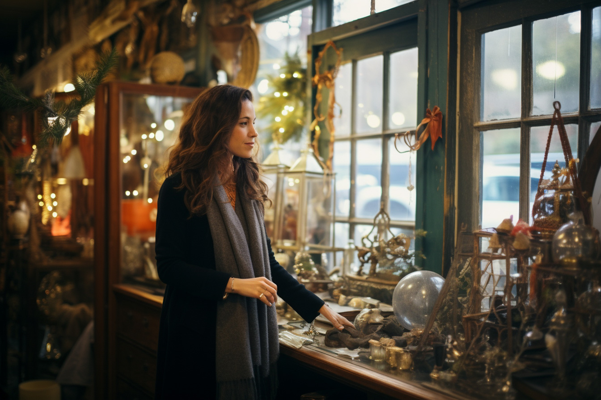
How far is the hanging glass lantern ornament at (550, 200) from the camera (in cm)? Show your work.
Edges: (568, 168), (540, 238)
True size ≈ 23.7 cm
Apparent size = √((568 − 540)² + (238 − 168)²) = 75 px
Focal length ≈ 500 px
Depth = focal length × true size ÷ apparent size = 500 × 23.7 ÷ 75 = 158.0 cm
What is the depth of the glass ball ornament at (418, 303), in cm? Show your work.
Edges: (429, 271), (405, 328)
True size ≈ 22.2 cm
Apparent size = √((429 − 405)² + (328 − 271)²) = 62 px
Depth = focal length × true size ÷ apparent size = 500 × 22.2 ÷ 62 = 179.0 cm
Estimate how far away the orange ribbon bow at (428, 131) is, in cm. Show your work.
Edges: (396, 150), (442, 114)
True size ≈ 25.2 cm
Apparent size = √((442 − 396)² + (150 − 114)²) = 58 px
Depth = focal length × true size ÷ apparent size = 500 × 25.2 ÷ 58 = 217.2 cm
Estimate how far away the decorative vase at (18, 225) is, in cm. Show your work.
Edges: (18, 209), (18, 238)
True size ≈ 23.9 cm
Apparent size = 238 − 209 = 29 px
Depth = focal length × true size ÷ apparent size = 500 × 23.9 ÷ 29 = 412.1 cm
